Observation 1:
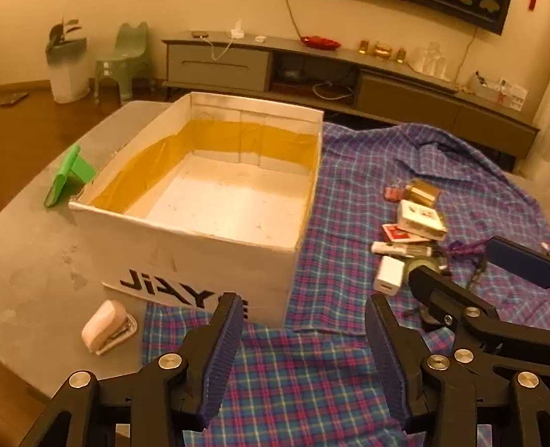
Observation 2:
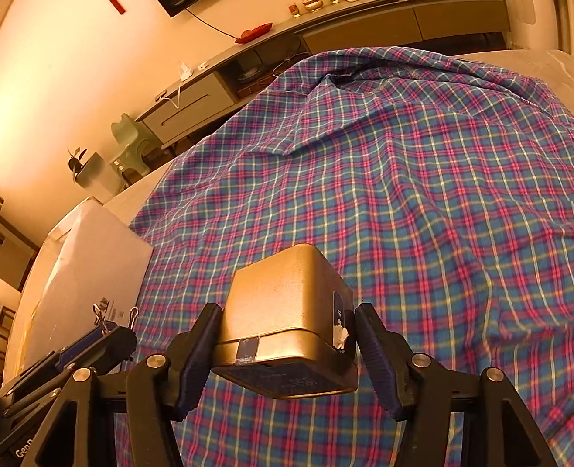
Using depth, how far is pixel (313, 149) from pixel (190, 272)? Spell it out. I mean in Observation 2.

Nineteen centimetres.

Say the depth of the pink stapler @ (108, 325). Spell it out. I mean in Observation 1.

Twenty-six centimetres.

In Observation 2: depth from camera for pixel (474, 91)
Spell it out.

Twenty-one centimetres.

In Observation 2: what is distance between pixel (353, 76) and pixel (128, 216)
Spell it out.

Forty-eight centimetres.

